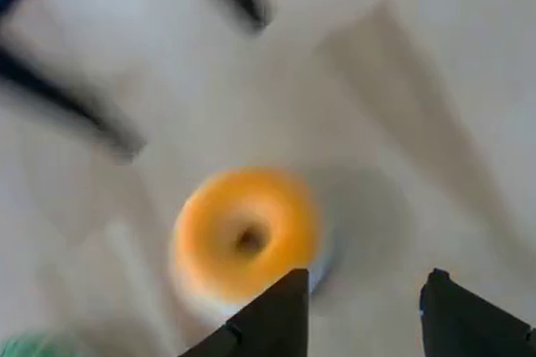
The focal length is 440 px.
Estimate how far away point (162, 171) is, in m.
0.158
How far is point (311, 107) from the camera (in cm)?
15.5
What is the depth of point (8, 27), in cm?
18.8
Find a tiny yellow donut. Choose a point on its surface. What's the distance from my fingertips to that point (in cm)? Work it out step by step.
Where the fingertips would meet: at (372, 294), depth: about 11.0 cm
Tiny yellow donut: at (245, 229), depth: about 13.5 cm
Forward = object depth - fingertip depth = 13.5 - 11.0 = 2.5 cm
Right of the fingertips: about -3.7 cm
Down from the fingertips: about -1.6 cm
Total distance = sqrt(forward^2 + right^2 + down^2) = sqrt(2.5^2 + (-3.7)^2 + (-1.6)^2) = 4.7 cm
